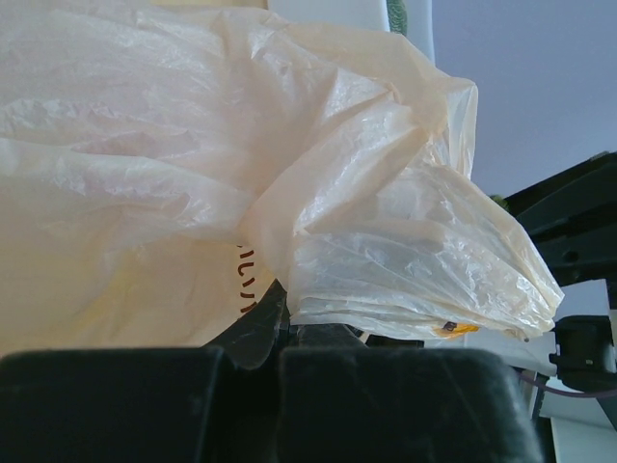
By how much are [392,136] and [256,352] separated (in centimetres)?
13.1

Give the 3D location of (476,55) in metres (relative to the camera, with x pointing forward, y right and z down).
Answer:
(0.662, 0.315, -0.315)

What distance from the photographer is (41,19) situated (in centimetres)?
20.1

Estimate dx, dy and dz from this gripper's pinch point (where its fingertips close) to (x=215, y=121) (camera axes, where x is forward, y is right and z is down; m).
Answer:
(0.079, -0.047, -0.083)

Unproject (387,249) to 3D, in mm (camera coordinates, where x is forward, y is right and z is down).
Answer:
(145, 33, 7)

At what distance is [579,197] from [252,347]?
0.731 feet

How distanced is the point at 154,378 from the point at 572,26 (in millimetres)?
799

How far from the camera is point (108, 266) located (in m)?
0.199

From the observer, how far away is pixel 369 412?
0.030 m

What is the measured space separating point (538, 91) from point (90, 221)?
742mm

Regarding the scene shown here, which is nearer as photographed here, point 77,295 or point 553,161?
point 77,295

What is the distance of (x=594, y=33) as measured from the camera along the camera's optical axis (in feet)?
1.919

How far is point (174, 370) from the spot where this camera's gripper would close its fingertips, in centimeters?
11.7

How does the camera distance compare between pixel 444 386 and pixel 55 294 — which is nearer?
pixel 444 386

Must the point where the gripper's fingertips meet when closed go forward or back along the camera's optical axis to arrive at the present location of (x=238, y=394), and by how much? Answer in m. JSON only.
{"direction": "back", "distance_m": 0.103}

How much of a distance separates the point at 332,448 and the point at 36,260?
21.0cm

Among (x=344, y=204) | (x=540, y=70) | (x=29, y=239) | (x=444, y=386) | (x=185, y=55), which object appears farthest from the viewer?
(x=540, y=70)

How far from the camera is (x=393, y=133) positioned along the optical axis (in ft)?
0.568

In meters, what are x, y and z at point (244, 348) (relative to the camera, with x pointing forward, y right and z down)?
(0.075, -0.012, 0.024)

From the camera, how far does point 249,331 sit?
0.087m

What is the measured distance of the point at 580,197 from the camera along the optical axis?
8.31 inches

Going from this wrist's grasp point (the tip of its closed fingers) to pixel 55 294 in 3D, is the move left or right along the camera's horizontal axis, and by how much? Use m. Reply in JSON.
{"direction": "left", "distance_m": 0.121}

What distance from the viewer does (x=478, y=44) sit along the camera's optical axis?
25.73 inches

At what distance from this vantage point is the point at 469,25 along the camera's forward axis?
64.5 centimetres

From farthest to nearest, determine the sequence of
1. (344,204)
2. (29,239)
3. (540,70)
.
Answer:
1. (540,70)
2. (29,239)
3. (344,204)

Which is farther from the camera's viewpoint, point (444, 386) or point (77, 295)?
point (77, 295)

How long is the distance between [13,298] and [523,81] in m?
0.776
